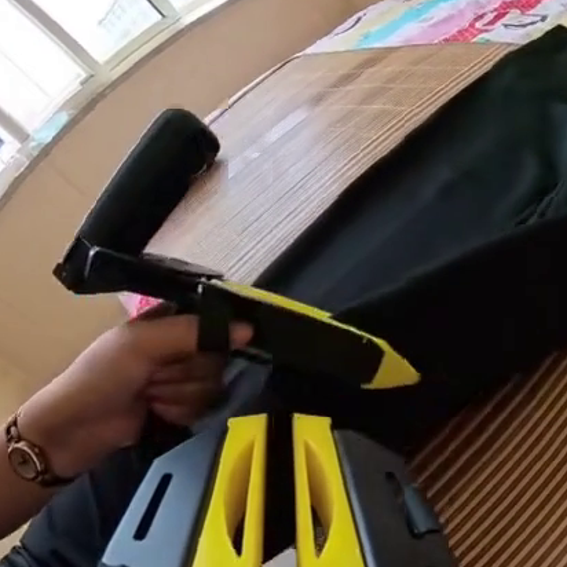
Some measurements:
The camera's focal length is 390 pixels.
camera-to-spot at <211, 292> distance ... 187 mm
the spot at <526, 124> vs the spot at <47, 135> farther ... the spot at <47, 135>
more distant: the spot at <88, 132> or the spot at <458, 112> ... the spot at <88, 132>
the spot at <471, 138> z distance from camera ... 498 mm
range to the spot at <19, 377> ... 1568 mm
